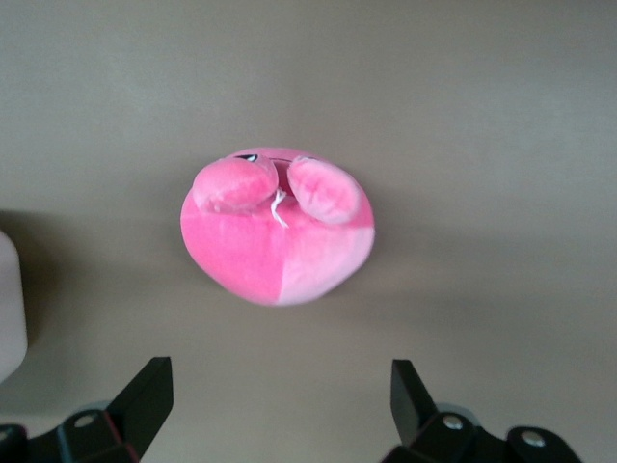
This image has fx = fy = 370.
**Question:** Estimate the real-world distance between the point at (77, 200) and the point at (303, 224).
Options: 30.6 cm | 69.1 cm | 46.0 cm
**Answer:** 30.6 cm

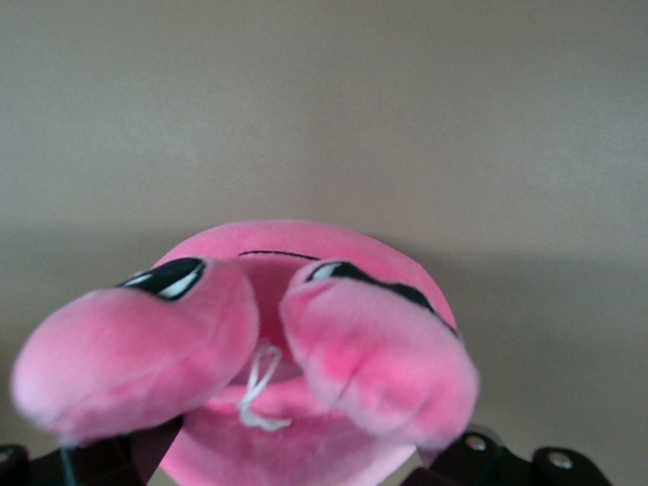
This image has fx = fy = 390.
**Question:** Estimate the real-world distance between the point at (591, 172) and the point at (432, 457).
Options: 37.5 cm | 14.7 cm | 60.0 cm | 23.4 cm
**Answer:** 23.4 cm

